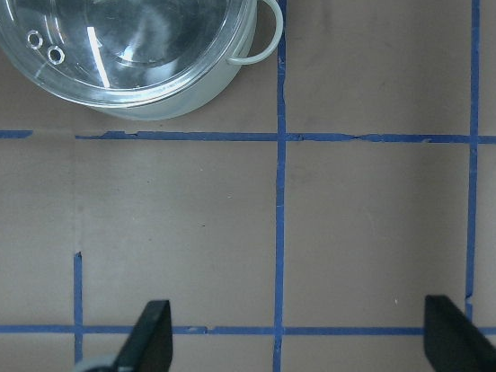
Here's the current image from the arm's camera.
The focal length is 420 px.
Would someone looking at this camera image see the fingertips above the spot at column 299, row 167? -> No.
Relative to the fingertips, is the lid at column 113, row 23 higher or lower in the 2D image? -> In the 2D image, the lid at column 113, row 23 appears higher than the fingertips.
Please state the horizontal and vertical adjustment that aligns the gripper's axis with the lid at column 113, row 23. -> Go 17.6 cm left and 16.8 cm up.
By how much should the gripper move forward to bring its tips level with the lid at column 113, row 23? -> Approx. 31.2 cm.
